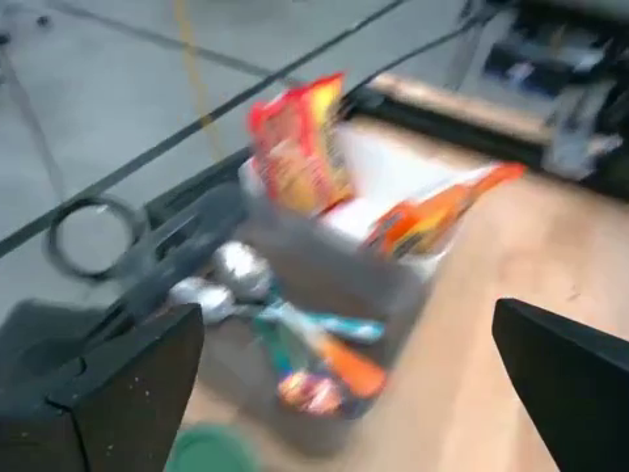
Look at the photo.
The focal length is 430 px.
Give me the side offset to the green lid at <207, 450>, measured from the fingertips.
Maybe 7.7 cm to the left.

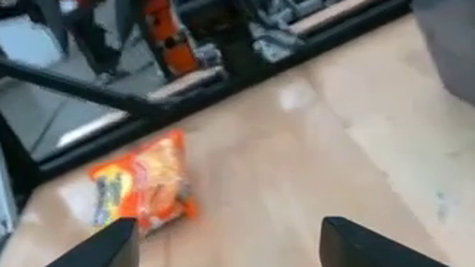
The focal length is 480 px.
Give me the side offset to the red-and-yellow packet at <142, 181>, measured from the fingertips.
Maybe 5.1 cm to the left.

